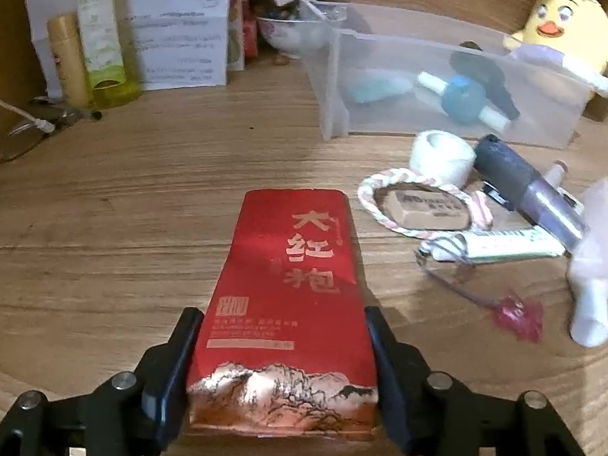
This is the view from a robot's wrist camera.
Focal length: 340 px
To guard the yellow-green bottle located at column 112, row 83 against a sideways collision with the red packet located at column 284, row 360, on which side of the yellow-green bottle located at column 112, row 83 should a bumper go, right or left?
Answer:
Right
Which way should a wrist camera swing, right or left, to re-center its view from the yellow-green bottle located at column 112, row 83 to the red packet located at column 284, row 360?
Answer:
Right
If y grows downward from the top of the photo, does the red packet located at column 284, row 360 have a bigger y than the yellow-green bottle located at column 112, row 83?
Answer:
Yes
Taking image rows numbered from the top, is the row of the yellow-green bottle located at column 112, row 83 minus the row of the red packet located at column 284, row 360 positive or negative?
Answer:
Negative
